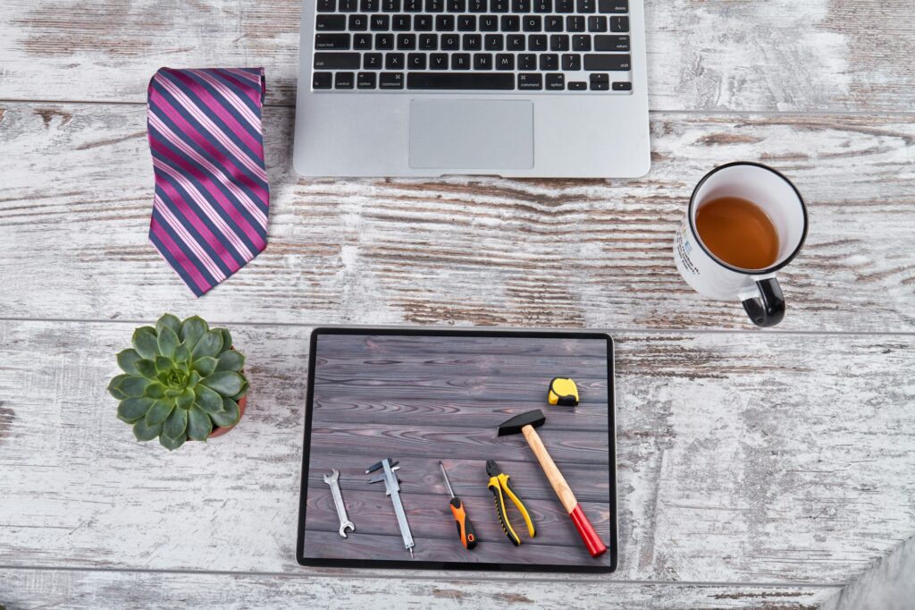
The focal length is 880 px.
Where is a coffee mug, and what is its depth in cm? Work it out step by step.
Location: (728, 233)
Opposite edges: (747, 162), (754, 323)
Apparent size = sqrt((754 - 747)^2 + (323 - 162)^2) = 161 px
Physical size ≈ 13.3 cm
Depth = focal length * physical size / apparent size = 880 * 13.3 / 161 = 72.7 cm
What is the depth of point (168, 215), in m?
0.80
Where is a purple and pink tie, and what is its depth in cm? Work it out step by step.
Location: (207, 170)
Opposite edges: (205, 70), (210, 288)
Apparent size = sqrt((210 - 205)^2 + (288 - 70)^2) = 218 px
Physical size ≈ 19.5 cm
Depth = focal length * physical size / apparent size = 880 * 19.5 / 218 = 78.7 cm
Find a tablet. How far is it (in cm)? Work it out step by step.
Location: (460, 435)
Opposite edges: (304, 449), (614, 446)
Apparent size = sqrt((614 - 304)^2 + (449 - 446)^2) = 310 px
Physical size ≈ 26.6 cm
Depth = focal length * physical size / apparent size = 880 * 26.6 / 310 = 75.5 cm
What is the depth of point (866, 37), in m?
0.83
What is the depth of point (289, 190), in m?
0.80
